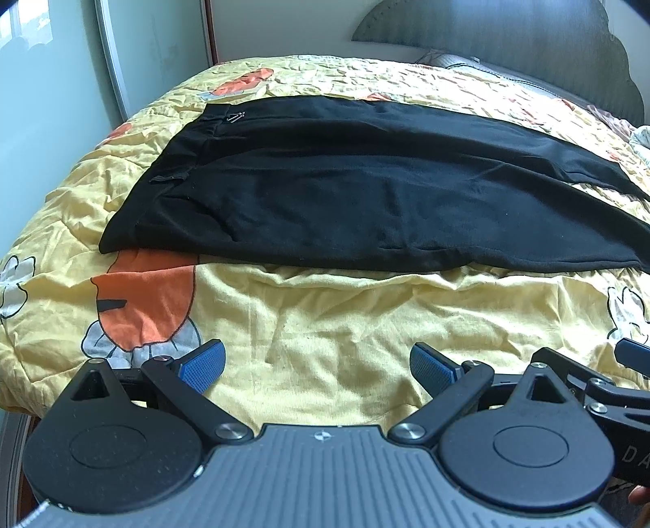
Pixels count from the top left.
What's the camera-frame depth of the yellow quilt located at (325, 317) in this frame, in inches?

6.8 in

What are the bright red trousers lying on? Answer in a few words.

The trousers are black, on a yellow bedcover.

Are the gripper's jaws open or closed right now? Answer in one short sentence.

The gripper's jaws are open.

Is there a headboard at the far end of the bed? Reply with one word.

Yes

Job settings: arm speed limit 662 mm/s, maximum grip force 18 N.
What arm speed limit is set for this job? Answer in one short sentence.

The arm speed limit is 662 mm/s.

